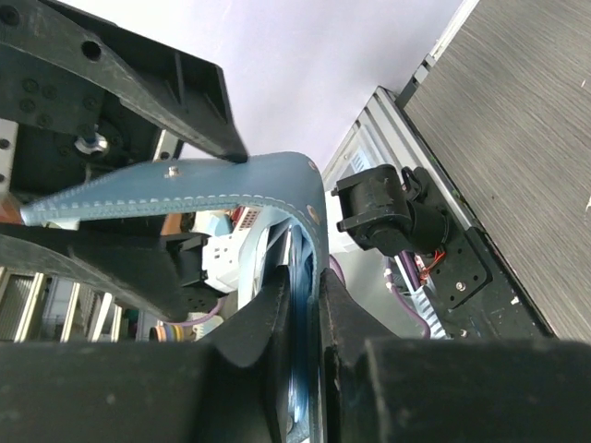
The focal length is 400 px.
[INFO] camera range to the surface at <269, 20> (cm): 58.7
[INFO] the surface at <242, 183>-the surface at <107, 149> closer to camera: surface at <242, 183>
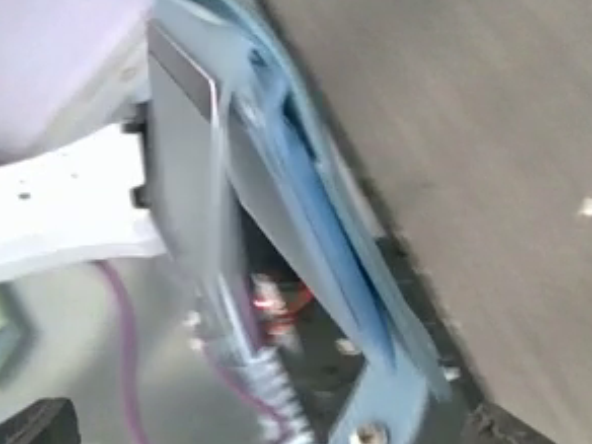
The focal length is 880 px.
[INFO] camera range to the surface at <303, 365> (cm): 54.4
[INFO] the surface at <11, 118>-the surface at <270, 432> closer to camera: surface at <270, 432>
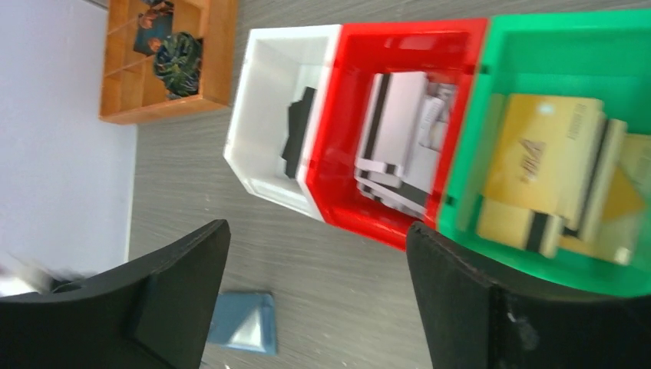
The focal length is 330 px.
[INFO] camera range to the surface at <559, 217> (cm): 23.7
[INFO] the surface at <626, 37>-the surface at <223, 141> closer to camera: surface at <626, 37>
